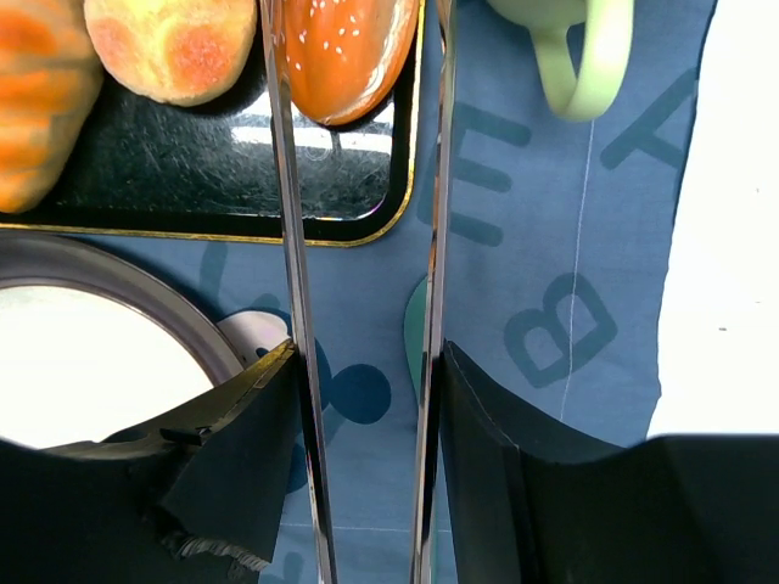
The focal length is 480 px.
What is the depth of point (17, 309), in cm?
22.8
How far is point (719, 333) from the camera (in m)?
0.250
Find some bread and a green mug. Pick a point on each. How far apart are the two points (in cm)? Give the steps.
Bread: pixel (177, 51), depth ≈ 18.1 cm
Green mug: pixel (577, 100), depth ≈ 15.1 cm
Difference across the image ≈ 14.5 cm
Depth difference = 18.1 - 15.1 = 3.0 cm
Total distance = √(difference across the image² + depth difference²) = √(14.5² + 3.0²) = 14.8 cm
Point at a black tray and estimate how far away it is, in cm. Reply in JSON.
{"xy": [155, 170], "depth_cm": 22.3}
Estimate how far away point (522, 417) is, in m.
0.087
